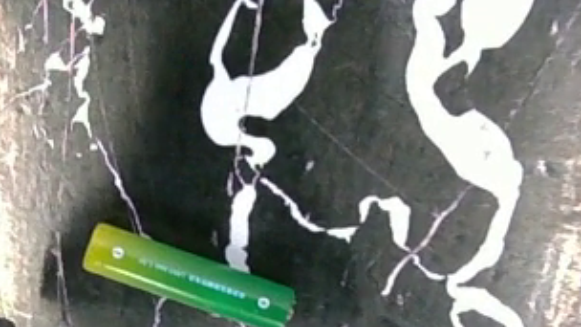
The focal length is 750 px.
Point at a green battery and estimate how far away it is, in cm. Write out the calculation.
Pixel: (134, 261)
Endpoints: (88, 245), (290, 314)
Size in pixels = √((290 - 88)² + (314 - 245)²) = 213 px
Actual size ≈ 4.3 cm
Distance = focal length · actual size / size in pixels = 750 · 4.3 / 213 = 15.1 cm
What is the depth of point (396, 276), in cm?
15.8
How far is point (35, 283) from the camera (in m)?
0.164
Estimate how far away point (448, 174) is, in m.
0.150
